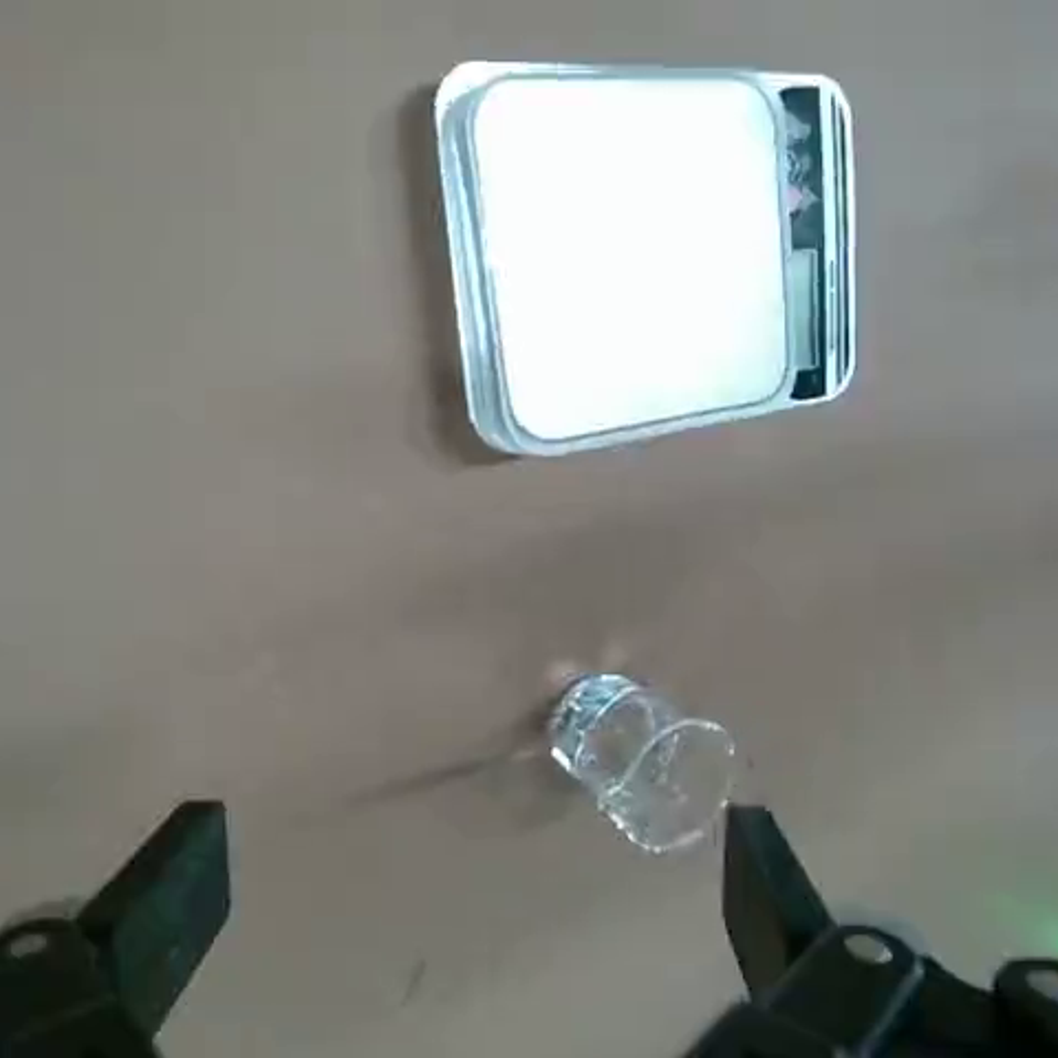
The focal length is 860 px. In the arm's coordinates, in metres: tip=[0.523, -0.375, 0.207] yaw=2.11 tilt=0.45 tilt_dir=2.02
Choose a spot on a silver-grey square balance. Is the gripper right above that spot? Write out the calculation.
Silver-grey square balance: at (618, 197)
Where the gripper would land: (289, 590)
Error right in the image ≈ 0.128 m
Error up in the image ≈ 0.153 m
Image right, in the arm's axes = (cos(yaw), sin(yaw)) = (cos(2.11), sin(2.11)) = (-0.513, 0.858)
Image up, in the arm's axes = (-sin(yaw), cos(yaw)) = (-0.858, -0.513)
Move = error right · image right + error up · image up = 0.128 · (-0.513, 0.858) + 0.153 · (-0.858, -0.513) = (-0.197, 0.031) m
Goal = tip + move = (0.523, -0.375) + (-0.197, 0.031) = (0.326, -0.344) m
Length of the move = √((-0.197)² + 0.031²) = 0.199 m
Lined up (within 0.02 m)? 0.199 ≥ 0.02, so no
